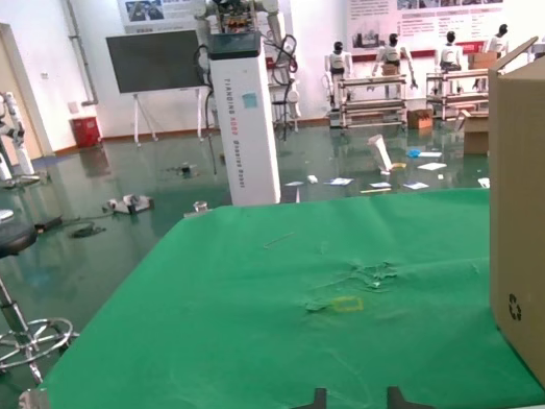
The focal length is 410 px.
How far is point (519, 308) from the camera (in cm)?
36.8
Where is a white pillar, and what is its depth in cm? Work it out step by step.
Location: (244, 115)
Edge pixels: (219, 122), (271, 115)
Apparent size = sqrt((271 - 219)**2 + (122 - 115)**2) = 52 px
Actual size ~ 34.5 cm
Distance from the camera = focal length * actual size / apparent size = 410 * 34.5 / 52 = 272.0 cm
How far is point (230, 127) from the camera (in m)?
2.66
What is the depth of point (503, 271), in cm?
39.2
